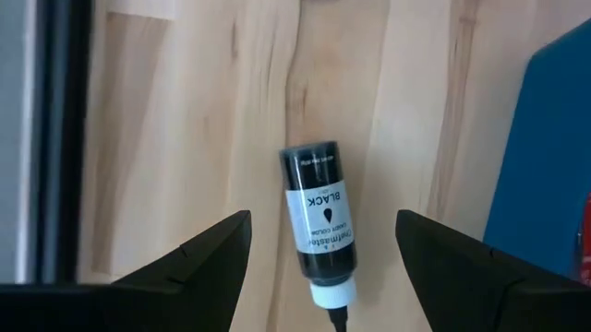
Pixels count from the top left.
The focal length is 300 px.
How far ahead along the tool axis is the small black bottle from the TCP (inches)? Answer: about 1.9 inches
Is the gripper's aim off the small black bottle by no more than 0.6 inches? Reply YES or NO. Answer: NO
